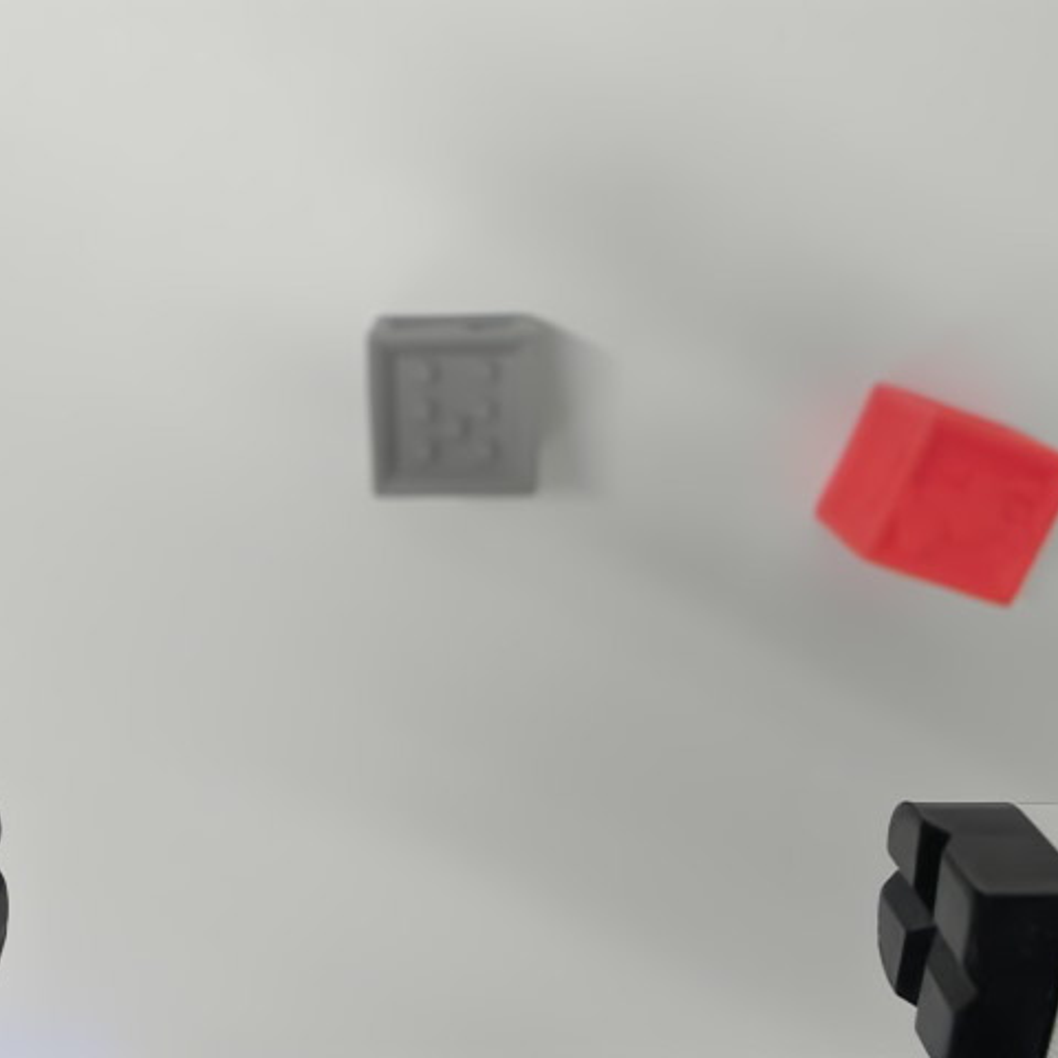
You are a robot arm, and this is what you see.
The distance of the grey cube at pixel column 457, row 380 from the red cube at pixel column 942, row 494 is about 16.3 centimeters.
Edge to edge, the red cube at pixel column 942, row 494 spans 7.1 centimeters.
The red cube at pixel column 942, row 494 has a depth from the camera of 36.8 centimeters.
